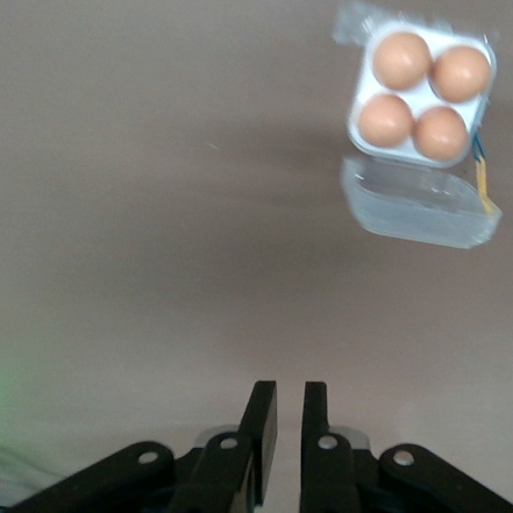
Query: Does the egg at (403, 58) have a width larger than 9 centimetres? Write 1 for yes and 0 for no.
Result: 0
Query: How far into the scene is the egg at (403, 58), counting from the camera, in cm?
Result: roughly 32.0 centimetres
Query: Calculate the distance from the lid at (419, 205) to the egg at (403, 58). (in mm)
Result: roughly 144 millimetres
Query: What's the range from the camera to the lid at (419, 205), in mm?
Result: roughly 421 millimetres
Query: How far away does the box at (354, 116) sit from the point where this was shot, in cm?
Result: roughly 37.0 centimetres
